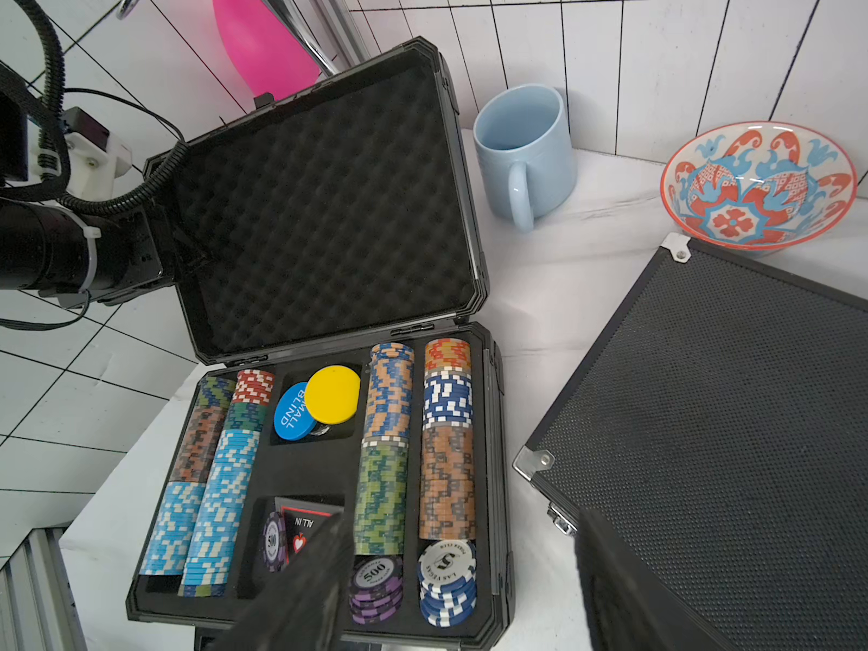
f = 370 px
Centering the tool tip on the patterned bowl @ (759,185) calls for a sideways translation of 25 cm right.
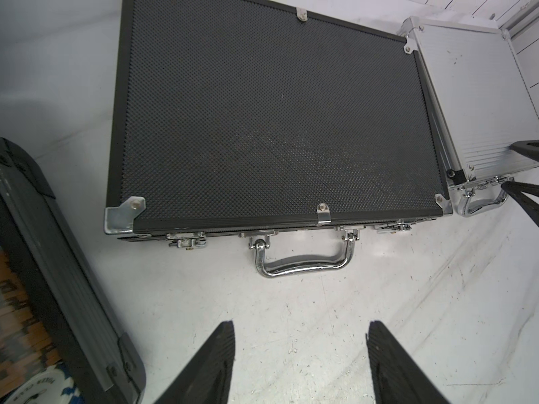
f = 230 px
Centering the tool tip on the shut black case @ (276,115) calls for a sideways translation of 1 cm left.
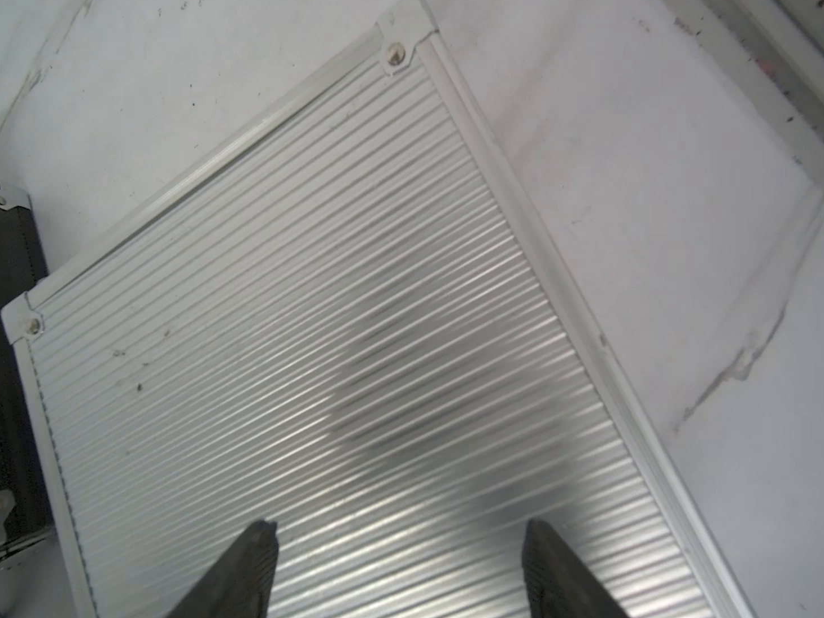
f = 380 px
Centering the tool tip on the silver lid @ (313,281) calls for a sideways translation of 3 cm left.
